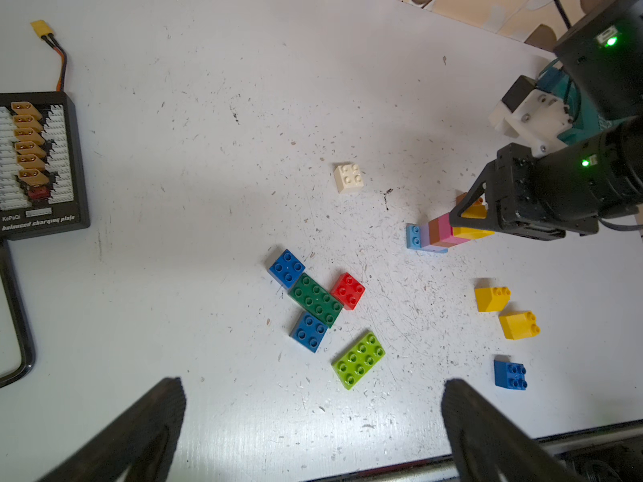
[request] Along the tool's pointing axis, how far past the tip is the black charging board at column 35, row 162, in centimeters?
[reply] ~20.7 centimeters.
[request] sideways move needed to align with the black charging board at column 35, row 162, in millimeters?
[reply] 275 millimeters to the left.
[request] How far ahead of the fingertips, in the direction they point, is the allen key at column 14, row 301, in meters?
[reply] ~0.139 meters.
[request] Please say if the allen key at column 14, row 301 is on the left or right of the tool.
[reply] Left.
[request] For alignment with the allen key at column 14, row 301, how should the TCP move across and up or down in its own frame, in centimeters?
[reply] 28.0 centimeters to the left, 7.3 centimeters down.
